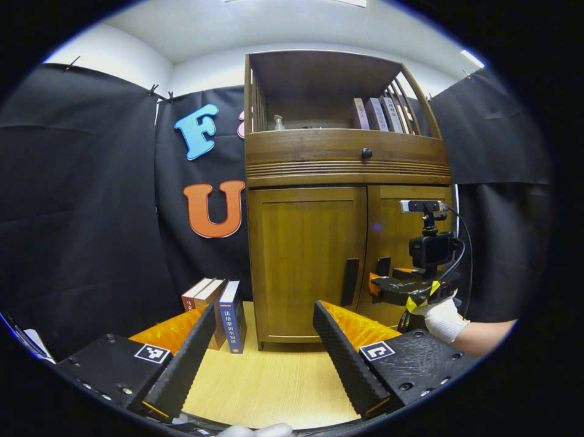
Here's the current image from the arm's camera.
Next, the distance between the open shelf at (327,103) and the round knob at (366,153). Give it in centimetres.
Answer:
56.6 cm
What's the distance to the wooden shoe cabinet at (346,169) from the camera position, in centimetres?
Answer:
42.7 cm
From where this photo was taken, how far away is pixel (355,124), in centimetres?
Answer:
72.9 cm
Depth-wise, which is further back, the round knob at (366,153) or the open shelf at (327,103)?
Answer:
The open shelf
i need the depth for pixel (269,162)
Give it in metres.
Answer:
0.427 m
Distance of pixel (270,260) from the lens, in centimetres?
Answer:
45.8 cm
